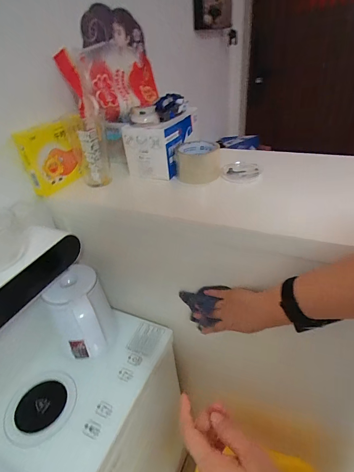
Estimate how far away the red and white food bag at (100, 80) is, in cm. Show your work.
Edges: (93, 44), (126, 115)
Actual size ≈ 18.0 cm
Apparent size = sqrt((126 - 93)^2 + (115 - 44)^2) = 78 px
Focal length ≈ 280 px
Depth = focal length * actual size / apparent size = 280 * 18.0 / 78 = 64.6 cm
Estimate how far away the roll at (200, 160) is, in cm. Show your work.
Edges: (175, 162), (220, 162)
Actual size ≈ 9.6 cm
Apparent size = 220 - 175 = 45 px
Depth = focal length * actual size / apparent size = 280 * 9.6 / 45 = 59.7 cm
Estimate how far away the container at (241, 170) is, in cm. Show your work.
Edges: (221, 171), (260, 171)
Actual size ≈ 8.1 cm
Apparent size = 260 - 221 = 39 px
Depth = focal length * actual size / apparent size = 280 * 8.1 / 39 = 58.2 cm
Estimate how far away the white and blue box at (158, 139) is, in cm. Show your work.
Edges: (121, 128), (195, 128)
Actual size ≈ 16.6 cm
Apparent size = 195 - 121 = 74 px
Depth = focal length * actual size / apparent size = 280 * 16.6 / 74 = 62.8 cm
